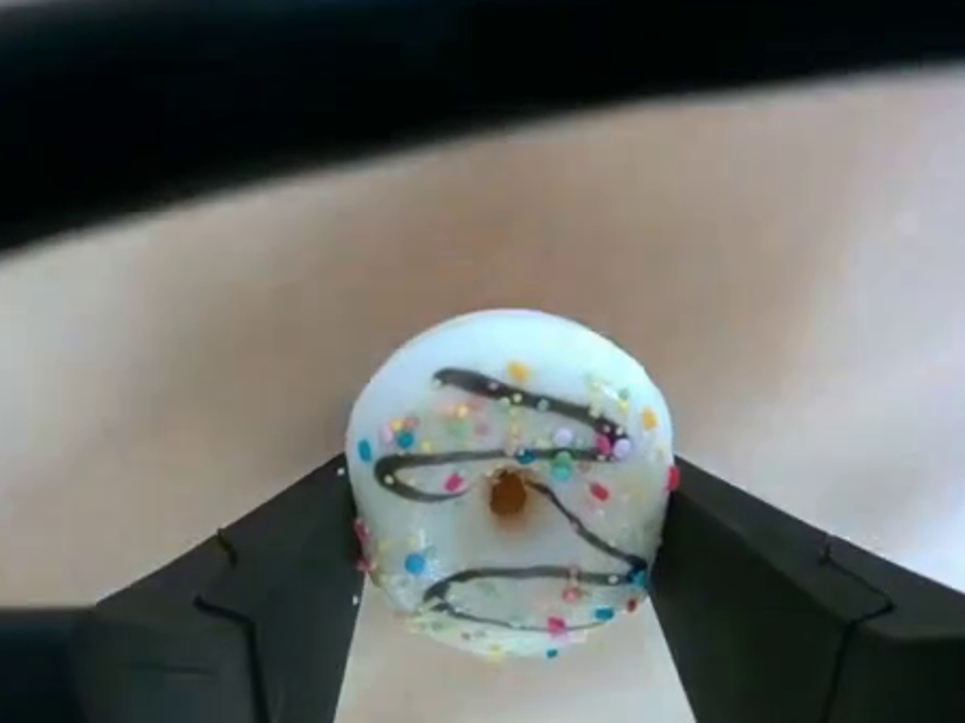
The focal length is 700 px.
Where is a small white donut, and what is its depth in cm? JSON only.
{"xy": [512, 473], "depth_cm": 8.7}
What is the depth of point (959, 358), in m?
0.100
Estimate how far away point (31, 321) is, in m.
0.112
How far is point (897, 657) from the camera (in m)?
0.052
